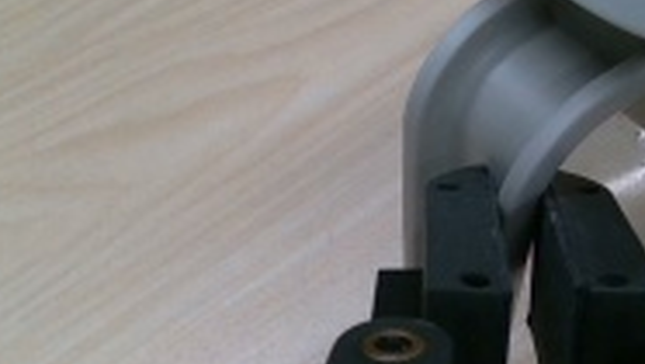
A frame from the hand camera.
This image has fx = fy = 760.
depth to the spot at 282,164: 8.1 inches
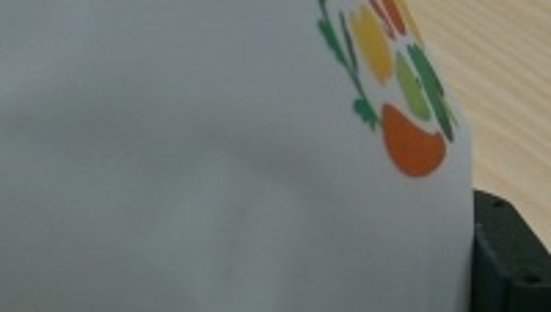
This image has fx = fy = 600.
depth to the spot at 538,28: 9.3 inches
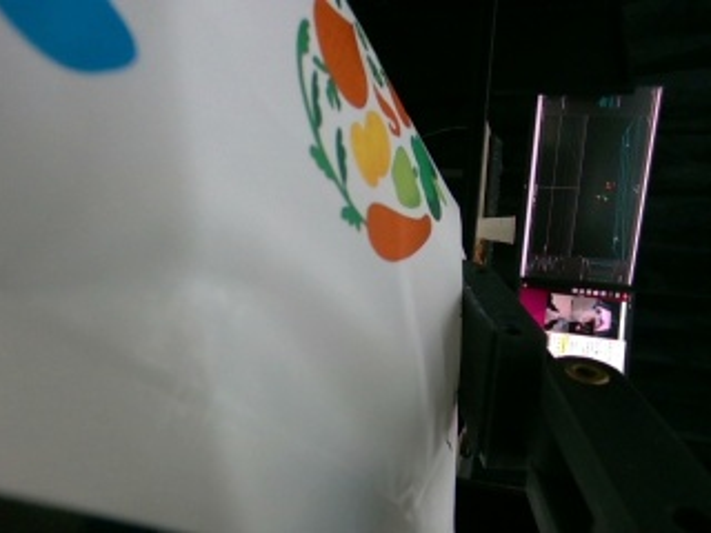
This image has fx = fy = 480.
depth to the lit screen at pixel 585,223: 62.4 inches
